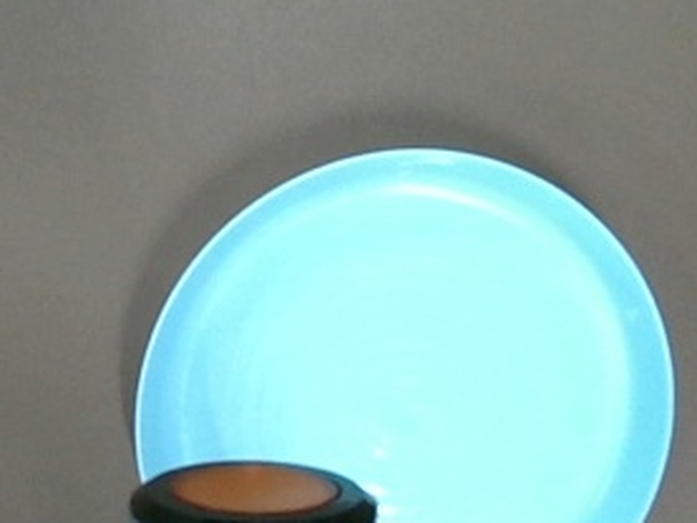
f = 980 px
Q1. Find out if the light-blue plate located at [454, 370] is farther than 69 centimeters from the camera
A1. no

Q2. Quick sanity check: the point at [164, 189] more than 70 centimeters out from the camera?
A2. no

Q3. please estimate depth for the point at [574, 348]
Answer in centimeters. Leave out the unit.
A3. 34.4

